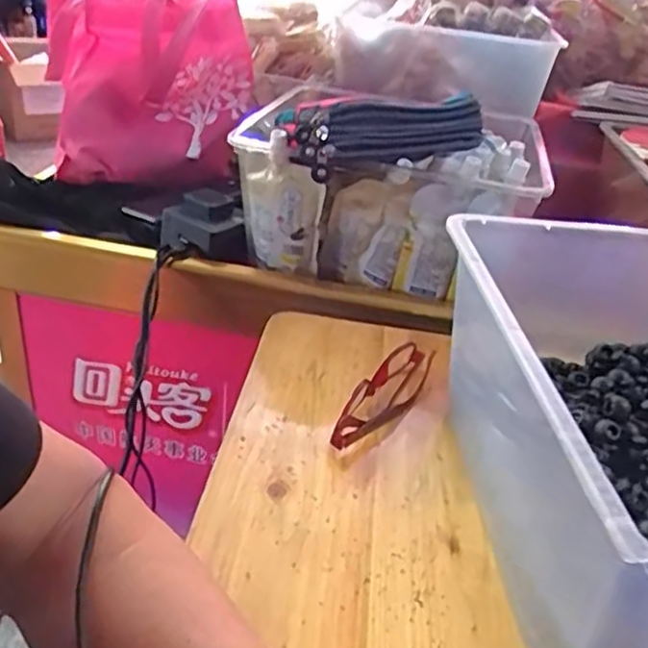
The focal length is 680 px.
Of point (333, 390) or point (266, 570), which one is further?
point (333, 390)

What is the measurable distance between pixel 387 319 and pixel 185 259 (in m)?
0.211

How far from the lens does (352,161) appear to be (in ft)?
2.018

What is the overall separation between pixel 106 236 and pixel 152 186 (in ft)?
0.377

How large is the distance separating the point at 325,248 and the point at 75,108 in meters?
0.359

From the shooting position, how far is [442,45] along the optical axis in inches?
33.72

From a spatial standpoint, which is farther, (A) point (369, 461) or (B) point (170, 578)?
(A) point (369, 461)

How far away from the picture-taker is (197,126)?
2.744 ft

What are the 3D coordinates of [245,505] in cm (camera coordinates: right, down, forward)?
(-4.8, 11.1, 41.7)

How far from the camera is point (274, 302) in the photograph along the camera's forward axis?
0.674 meters

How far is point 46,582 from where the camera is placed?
293mm

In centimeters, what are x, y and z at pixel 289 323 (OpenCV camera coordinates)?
(-3.0, 0.0, 60.2)

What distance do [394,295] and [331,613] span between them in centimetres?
35.9

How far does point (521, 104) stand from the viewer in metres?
0.866

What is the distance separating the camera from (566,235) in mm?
465

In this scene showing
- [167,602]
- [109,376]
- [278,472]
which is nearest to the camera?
[167,602]

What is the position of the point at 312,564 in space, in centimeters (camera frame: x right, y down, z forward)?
(-0.6, 13.4, 37.9)

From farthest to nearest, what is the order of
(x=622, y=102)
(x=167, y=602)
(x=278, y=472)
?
(x=622, y=102) → (x=278, y=472) → (x=167, y=602)

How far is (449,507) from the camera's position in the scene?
1.401 feet

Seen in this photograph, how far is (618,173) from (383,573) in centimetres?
58.7

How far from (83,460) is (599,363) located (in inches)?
13.39

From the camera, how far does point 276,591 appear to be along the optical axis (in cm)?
36.4

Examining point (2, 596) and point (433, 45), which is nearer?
point (2, 596)
